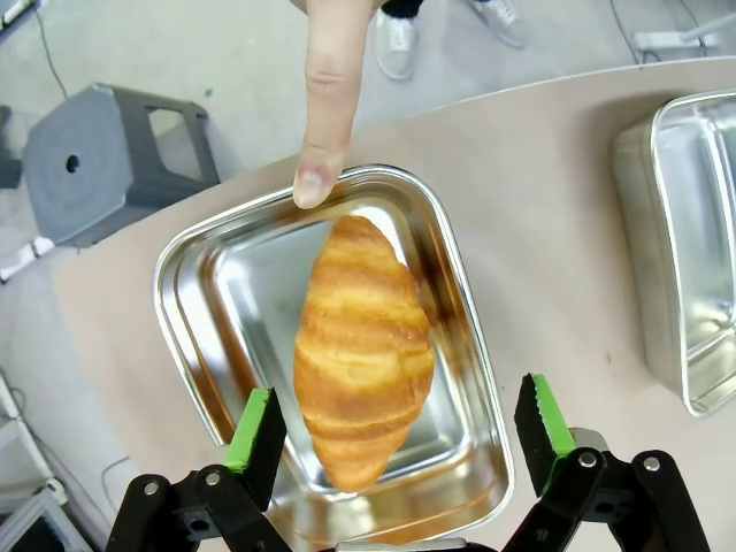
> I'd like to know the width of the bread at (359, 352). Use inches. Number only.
2.5
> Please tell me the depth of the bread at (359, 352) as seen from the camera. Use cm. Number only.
17.7
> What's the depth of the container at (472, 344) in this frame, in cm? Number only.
17.2
